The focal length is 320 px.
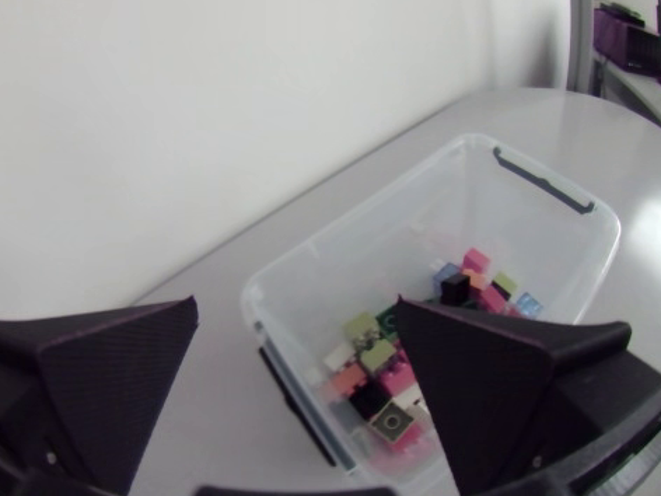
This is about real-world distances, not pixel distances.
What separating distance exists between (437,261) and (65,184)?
50.3cm

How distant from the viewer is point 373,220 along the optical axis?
26.9cm

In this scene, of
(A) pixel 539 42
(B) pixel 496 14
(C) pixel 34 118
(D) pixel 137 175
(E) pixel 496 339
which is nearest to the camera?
(E) pixel 496 339

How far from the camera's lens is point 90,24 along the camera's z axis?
0.225m

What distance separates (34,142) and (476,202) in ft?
1.827

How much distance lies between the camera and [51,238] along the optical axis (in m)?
0.338

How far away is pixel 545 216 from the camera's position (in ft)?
0.866

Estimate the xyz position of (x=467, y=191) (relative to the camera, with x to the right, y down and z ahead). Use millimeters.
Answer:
(153, -60, 327)

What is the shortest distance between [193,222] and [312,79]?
305 millimetres

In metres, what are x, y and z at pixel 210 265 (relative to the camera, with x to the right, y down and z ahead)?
(-0.198, 0.031, 0.502)

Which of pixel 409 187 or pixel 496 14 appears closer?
pixel 409 187

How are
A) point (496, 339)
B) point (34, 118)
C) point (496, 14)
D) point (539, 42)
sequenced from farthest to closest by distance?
point (539, 42), point (496, 14), point (34, 118), point (496, 339)

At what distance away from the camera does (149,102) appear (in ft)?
1.101

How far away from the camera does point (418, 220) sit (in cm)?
30.7

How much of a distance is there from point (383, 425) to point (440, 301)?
0.157 metres

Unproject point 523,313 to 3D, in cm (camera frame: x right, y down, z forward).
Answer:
(22.0, 7.7, 30.9)

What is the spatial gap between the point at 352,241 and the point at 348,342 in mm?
120

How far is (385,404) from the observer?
28.4 centimetres

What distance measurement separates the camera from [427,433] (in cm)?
28.2

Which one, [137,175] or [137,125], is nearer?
[137,125]

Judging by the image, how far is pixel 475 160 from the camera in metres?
0.300

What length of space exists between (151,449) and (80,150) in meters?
0.411

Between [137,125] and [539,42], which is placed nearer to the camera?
[137,125]
